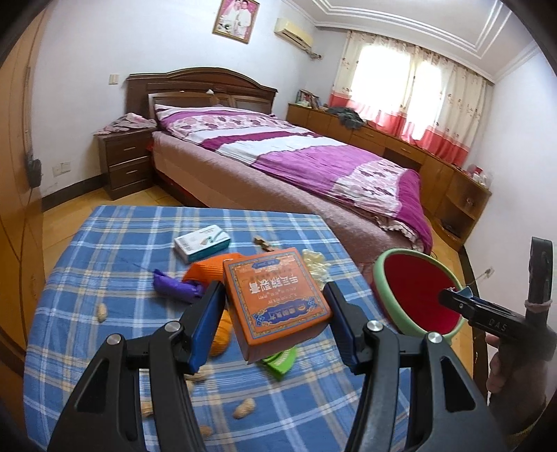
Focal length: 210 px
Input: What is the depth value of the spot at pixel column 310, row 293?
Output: 4.0 inches
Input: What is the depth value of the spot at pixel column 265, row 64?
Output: 89.2 inches
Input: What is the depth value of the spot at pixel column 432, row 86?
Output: 76.5 inches
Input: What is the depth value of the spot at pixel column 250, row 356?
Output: 3.7 inches
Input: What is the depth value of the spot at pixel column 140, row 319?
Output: 8.6 inches
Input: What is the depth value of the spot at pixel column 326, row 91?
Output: 118.7 inches
